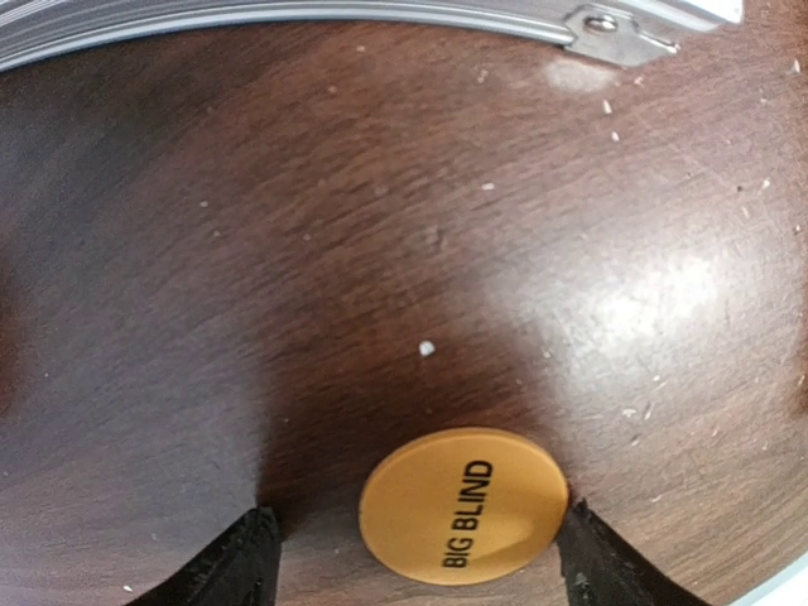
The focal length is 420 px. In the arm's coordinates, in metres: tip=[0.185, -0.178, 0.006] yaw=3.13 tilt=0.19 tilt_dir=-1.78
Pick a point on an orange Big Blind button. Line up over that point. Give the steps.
Orange Big Blind button: pixel (461, 508)
Where the gripper would land: (419, 532)
Error right in the image ~ 0.009 m
Error up in the image ~ 0.010 m
Image right, in the arm's axes = (cos(yaw), sin(yaw)) = (cos(3.13), sin(3.13)) = (-1.000, 0.012)
Image up, in the arm's axes = (-sin(yaw), cos(yaw)) = (-0.012, -1.000)
Move = error right * image right + error up * image up = 0.009 * (-1.000, 0.012) + 0.010 * (-0.012, -1.000) = (-0.009, -0.010) m
Target = tip + move = (0.185, -0.178) + (-0.009, -0.010) = (0.176, -0.188) m
Distance to move = sqrt((-0.009)**2 + (-0.010)**2) = 0.013 m
Lined up before the move (within 0.02 m)? 0.013 < 0.02, so yes
